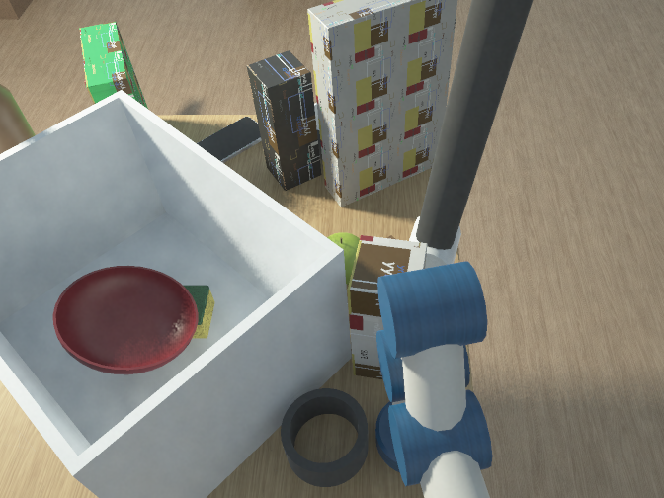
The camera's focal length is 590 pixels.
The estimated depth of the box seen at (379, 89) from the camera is 31.3 inches.
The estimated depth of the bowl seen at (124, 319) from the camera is 29.5 inches.
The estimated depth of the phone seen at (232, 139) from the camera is 40.6 inches.
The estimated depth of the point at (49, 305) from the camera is 33.0 inches.
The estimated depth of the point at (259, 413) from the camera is 25.5 inches.
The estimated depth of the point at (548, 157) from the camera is 87.9 inches.
